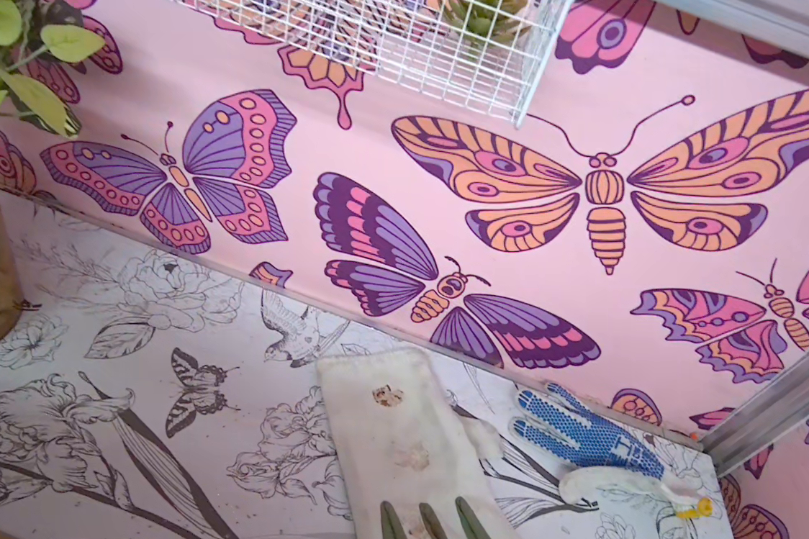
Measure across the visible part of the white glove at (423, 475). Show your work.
Actual size ~ 13.2 cm
Opposite edges: (348, 494), (478, 462)
Size in pixels = sqrt((478 - 348)**2 + (494 - 462)**2) = 134 px
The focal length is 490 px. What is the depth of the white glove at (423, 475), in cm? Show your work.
Depth = focal length * actual size / size in pixels = 490 * 13.2 / 134 = 48.3 cm
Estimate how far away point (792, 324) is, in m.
0.509
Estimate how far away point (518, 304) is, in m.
0.565
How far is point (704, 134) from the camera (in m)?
0.420
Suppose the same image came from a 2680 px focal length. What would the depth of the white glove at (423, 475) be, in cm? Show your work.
Depth = focal length * actual size / size in pixels = 2680 * 13.2 / 134 = 264.0 cm
